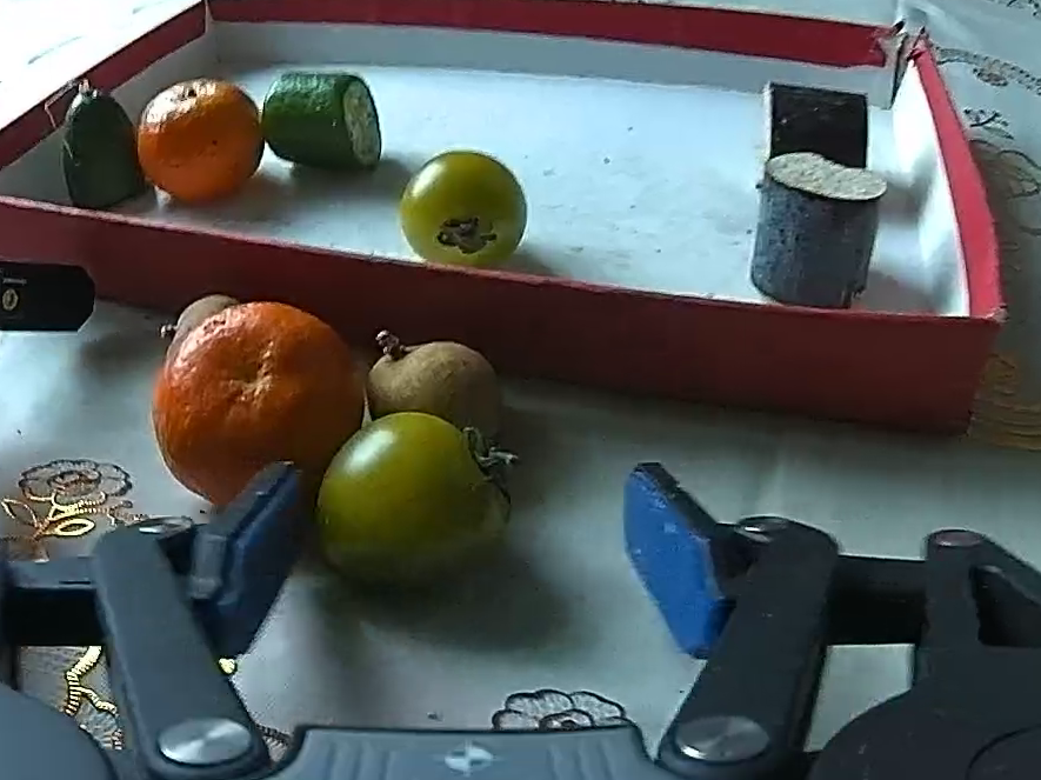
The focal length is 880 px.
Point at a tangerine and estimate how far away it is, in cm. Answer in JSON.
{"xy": [260, 382], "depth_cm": 17.1}
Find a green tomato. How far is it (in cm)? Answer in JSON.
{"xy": [462, 207], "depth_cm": 23.2}
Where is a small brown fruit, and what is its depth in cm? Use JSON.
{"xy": [449, 382], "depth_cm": 18.2}
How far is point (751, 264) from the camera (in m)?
0.24
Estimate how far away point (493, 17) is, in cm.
35.9
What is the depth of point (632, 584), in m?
0.16
